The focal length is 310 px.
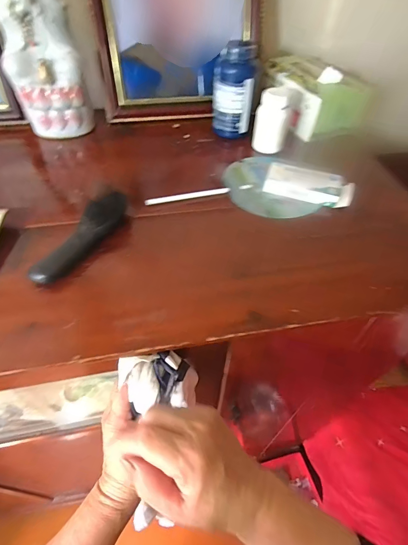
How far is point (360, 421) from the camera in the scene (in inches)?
35.84

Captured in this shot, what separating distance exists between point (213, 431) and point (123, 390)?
0.120 m

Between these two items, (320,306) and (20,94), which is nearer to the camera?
(320,306)

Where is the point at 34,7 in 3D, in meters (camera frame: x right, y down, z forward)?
(-0.265, -0.415, 0.492)

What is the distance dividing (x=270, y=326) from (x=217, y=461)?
0.154 m

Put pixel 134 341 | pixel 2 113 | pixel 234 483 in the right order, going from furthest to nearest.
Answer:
pixel 2 113 > pixel 134 341 > pixel 234 483

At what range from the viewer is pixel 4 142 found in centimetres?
69.2

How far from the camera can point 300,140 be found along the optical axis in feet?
2.095

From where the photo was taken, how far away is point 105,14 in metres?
0.574

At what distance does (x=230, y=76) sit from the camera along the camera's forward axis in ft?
1.836

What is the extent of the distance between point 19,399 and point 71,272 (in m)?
0.238

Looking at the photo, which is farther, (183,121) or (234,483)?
(183,121)

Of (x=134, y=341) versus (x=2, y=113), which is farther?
(x=2, y=113)

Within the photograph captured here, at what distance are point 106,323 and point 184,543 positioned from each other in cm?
121.7

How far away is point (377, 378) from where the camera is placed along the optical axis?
95.2 cm

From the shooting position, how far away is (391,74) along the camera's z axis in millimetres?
804

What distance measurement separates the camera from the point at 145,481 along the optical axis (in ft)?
0.798

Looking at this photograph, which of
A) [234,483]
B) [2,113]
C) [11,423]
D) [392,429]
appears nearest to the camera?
[234,483]

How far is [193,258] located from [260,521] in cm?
27.5

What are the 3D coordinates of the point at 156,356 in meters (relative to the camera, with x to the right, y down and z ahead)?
(-0.052, 0.093, 0.344)

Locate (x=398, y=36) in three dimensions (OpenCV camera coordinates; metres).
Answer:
(0.472, -0.572, 0.760)

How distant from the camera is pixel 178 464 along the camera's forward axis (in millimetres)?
232

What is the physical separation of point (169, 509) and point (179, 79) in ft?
5.112
